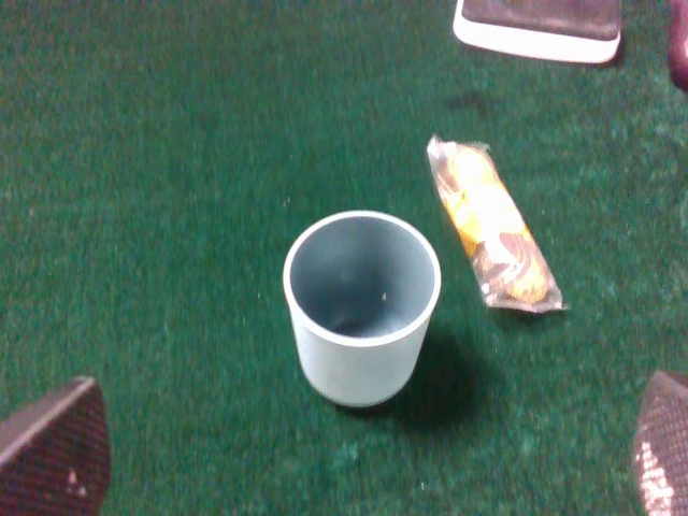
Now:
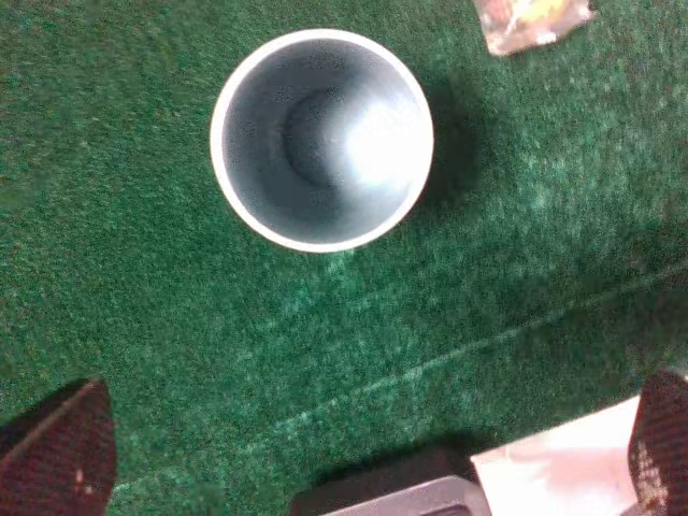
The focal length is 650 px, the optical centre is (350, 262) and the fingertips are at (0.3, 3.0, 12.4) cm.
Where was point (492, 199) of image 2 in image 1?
[485, 435]
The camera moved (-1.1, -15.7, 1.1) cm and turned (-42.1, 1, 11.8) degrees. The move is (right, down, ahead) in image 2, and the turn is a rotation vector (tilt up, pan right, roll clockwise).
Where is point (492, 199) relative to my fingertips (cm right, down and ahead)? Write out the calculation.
Match in image 1: (485, 435)
Lens distortion: small
Without the rotation = (485, 435) rotated by (42.1, -1, -11.8) degrees = (467, -104)
Shift in y = -104 − 199 = -303 px
Pixels from centre = -104 − 262 = -366 px
Depth = (focal length × move down − pixels from centre × move ahead) / shift = (650 × (-15.7) − (-366) × 1.1) / (-303) = (-10205 − (-402.6)) / (-303) = -9802.4 / (-303) = 32.4 cm
Right of the camera = (x − centre x) × depth / focal length = (492 − 350) × 32.4 / 650 = 7.1 cm
Down from the camera = (y − centre y) × depth / focal length = (199 − 262) × 32.4 / 650 = -3.1 cm
From the fingertips = (right, down, depth) − fingertips = (7.1, -3.1, 32.4) − (0.3, 3.0, 12.4) = (6.8, -6.1, 20.0) cm
If I closed now, would that point be between the fingertips? no
